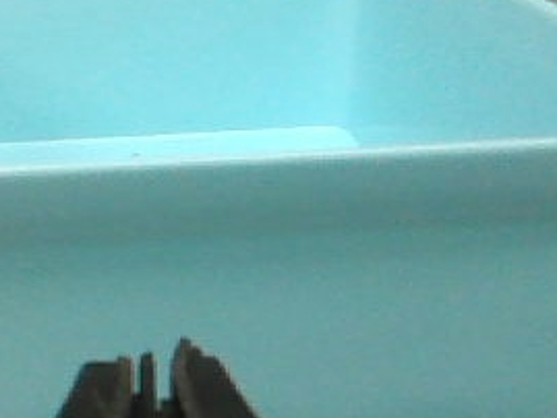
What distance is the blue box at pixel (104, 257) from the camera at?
7.0 in
